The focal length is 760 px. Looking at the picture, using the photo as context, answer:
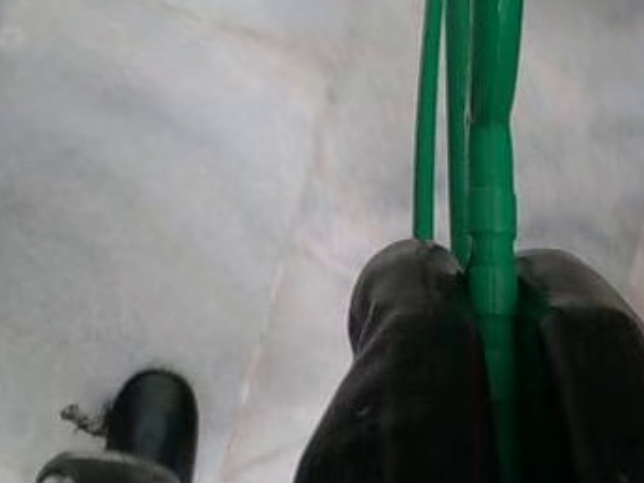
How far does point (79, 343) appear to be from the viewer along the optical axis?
2.023 ft

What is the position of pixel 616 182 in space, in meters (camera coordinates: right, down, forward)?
(0.275, -0.055, 0.691)

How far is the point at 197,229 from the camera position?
0.631m

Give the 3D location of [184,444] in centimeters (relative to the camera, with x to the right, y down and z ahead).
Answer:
(-10.7, 16.0, 59.1)

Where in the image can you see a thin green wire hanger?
(480, 32)

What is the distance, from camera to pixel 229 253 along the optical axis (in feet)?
2.078

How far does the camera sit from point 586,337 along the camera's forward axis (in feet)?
0.222

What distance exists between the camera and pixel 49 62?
0.626 metres

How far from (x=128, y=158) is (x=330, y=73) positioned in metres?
0.180

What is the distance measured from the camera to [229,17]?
644 mm

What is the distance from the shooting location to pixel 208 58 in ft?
2.101

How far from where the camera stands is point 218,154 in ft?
2.089

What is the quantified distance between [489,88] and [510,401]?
0.035m

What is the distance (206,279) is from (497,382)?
0.567 metres

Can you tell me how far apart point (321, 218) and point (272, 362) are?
0.128m
